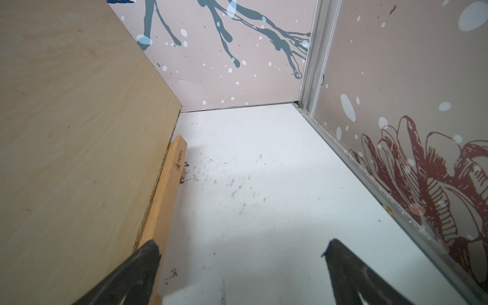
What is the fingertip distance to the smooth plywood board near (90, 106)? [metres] I estimate 0.175 m.
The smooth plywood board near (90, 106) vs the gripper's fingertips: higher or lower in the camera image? The smooth plywood board near (90, 106) is higher in the camera image.
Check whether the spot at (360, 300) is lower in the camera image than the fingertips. Yes.
